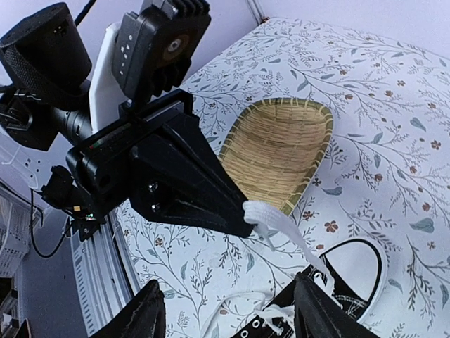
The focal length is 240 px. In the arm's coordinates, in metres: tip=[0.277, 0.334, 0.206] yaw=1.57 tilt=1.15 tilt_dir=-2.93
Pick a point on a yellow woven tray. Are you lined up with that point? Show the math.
Yellow woven tray: pixel (272, 153)
Spot straight below the gripper: (301, 308)
Offset right in the image ≈ -0.007 m
Offset up in the image ≈ 0.229 m
Image right, in the arm's axes = (cos(yaw), sin(yaw)) = (cos(1.57), sin(1.57)) = (0.001, 1.000)
Image up, in the arm's axes = (-sin(yaw), cos(yaw)) = (-1.000, 0.001)
Move = offset right × image right + offset up × image up = -0.007 × (0.001, 1.000) + 0.229 × (-1.000, 0.001) = (-0.229, -0.007) m
Target = tip + move = (0.277, 0.334) + (-0.229, -0.007) = (0.048, 0.327) m
Length of the move = √((-0.229)² + (-0.007)²) = 0.229 m
Lined up (within 0.02 m)? 0.229 ≥ 0.02, so no
